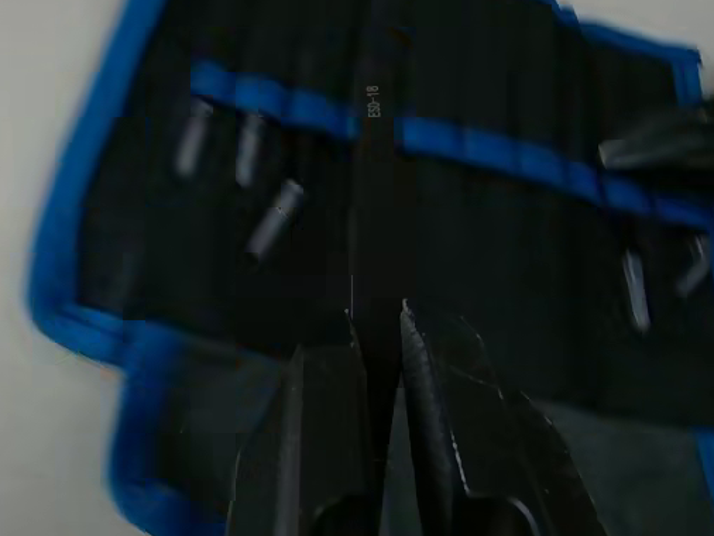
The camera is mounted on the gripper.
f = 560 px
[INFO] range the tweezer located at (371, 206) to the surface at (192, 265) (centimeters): 6
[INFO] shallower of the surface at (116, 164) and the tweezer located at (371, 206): tweezer located at (371, 206)
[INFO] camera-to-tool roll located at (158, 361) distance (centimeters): 13
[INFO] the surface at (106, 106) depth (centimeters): 15
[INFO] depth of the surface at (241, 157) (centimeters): 16
